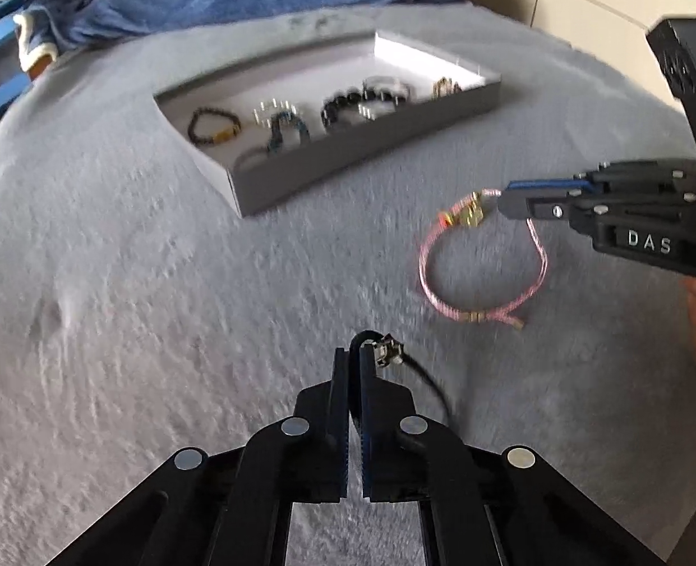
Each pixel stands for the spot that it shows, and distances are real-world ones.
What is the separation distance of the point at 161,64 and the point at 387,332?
552mm

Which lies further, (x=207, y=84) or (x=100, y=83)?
(x=100, y=83)

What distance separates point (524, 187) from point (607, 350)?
0.101 metres

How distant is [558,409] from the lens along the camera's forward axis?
129 millimetres

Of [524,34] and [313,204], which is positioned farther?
[524,34]

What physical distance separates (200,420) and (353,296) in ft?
0.303

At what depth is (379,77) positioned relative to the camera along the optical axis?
331 millimetres

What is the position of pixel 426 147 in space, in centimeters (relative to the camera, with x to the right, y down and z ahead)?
(6.0, -10.4, 24.7)

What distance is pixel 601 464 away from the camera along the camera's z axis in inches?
4.28

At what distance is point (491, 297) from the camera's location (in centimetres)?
16.8

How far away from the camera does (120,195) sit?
21.6 cm

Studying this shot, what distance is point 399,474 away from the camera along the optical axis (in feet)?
0.221

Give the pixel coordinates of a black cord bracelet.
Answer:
(428,380)

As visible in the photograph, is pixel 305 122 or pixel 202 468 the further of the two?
pixel 305 122

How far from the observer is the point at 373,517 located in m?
0.107

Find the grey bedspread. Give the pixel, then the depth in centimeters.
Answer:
[131, 324], 15.6 centimeters

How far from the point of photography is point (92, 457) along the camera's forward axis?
0.111 meters

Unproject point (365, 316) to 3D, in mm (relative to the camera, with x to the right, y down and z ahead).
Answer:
(8, 16, 162)

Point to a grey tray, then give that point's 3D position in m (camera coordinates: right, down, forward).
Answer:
(355,155), at (0.005, -0.086, 0.223)

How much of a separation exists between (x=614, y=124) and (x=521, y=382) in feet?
1.417
